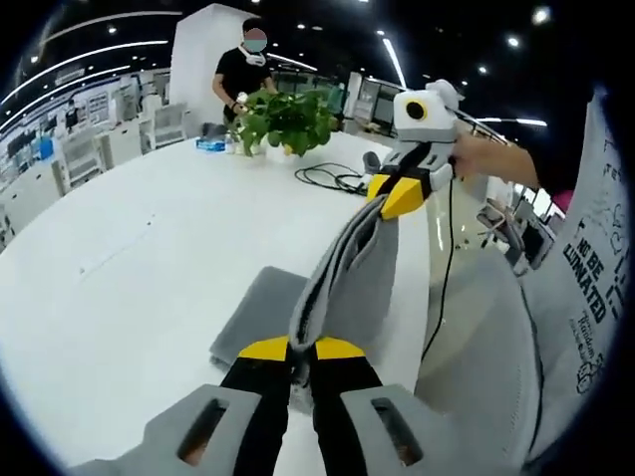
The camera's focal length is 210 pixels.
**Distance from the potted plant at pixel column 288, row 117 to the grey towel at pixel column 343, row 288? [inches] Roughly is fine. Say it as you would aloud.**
twenty-five inches

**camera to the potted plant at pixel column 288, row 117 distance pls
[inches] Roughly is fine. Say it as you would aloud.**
twenty-four inches

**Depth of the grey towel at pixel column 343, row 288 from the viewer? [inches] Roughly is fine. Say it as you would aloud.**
six inches

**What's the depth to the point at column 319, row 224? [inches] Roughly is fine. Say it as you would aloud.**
nineteen inches

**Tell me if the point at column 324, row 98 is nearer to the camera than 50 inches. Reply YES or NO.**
YES

